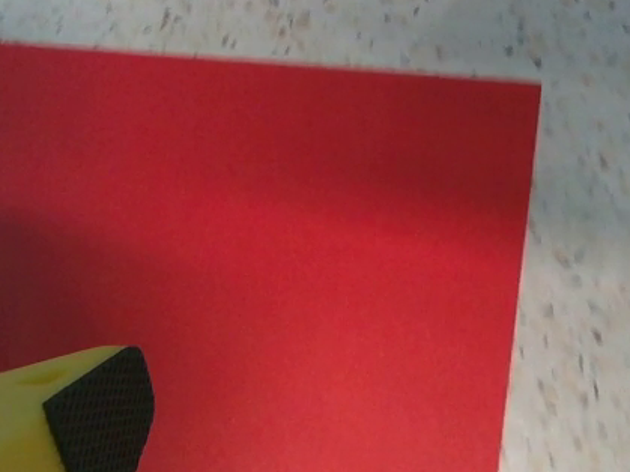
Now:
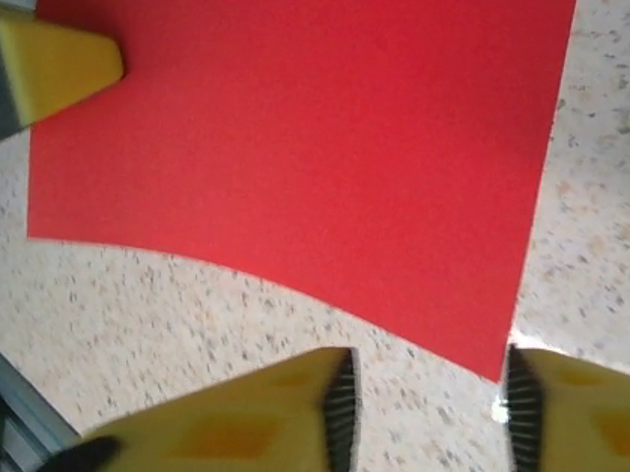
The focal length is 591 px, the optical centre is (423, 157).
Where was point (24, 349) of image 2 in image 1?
out of view
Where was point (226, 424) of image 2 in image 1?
on the gripper
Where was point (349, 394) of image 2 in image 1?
on the gripper
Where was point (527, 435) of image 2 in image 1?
on the gripper
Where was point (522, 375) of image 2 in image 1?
on the gripper
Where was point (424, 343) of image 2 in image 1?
out of view
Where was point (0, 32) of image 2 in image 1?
out of view
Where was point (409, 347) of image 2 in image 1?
out of view
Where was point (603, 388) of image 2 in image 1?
on the gripper
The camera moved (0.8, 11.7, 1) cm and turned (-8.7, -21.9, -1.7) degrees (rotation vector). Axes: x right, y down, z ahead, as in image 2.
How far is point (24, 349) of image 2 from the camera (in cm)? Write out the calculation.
Match in image 1: out of view, so can't triangulate
Estimated depth ≈ 33.9 cm
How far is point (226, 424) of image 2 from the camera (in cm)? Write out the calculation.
Match in image 1: it moves with the camera, so can't triangulate
Estimated depth ≈ 7.1 cm
